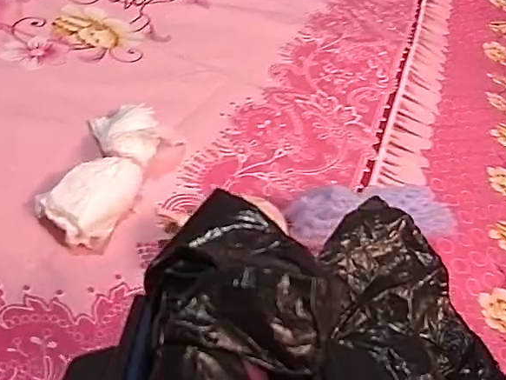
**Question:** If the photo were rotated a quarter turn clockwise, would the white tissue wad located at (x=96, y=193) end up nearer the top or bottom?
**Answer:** Top.

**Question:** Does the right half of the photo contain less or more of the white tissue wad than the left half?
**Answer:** Less.

